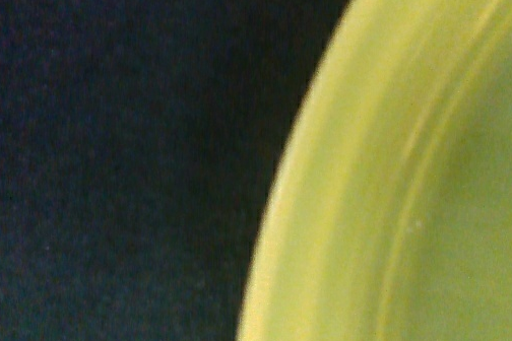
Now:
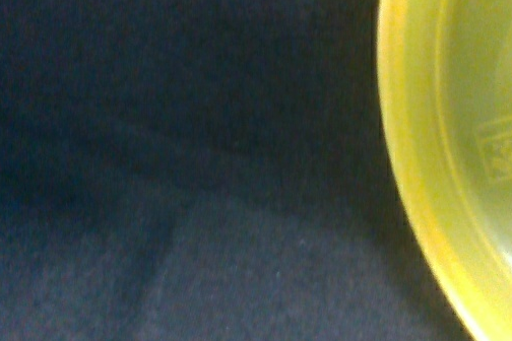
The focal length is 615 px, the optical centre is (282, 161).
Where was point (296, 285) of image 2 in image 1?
out of view
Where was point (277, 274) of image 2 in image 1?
out of view
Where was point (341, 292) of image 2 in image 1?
out of view
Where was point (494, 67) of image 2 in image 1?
out of view
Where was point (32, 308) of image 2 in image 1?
out of view
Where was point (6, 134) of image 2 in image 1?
out of view
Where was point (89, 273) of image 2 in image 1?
out of view
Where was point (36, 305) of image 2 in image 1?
out of view
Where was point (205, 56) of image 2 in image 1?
out of view
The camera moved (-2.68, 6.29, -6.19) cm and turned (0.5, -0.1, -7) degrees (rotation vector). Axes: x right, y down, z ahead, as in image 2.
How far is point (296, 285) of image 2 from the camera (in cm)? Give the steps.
Match in image 1: out of view, so can't triangulate
Estimated depth ≈ 13.8 cm
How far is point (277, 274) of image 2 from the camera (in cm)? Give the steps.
Match in image 1: out of view, so can't triangulate
Estimated depth ≈ 13.8 cm
